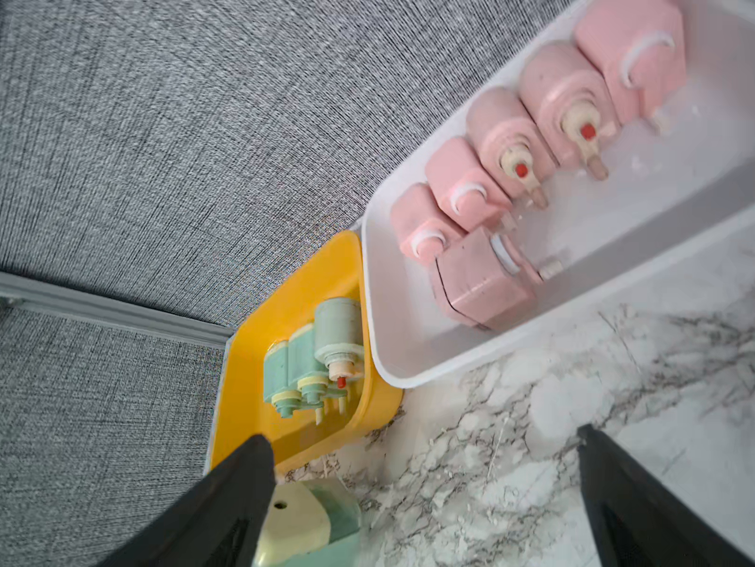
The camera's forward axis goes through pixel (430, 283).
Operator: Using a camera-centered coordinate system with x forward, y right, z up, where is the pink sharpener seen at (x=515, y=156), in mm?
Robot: (275, 80, 96)
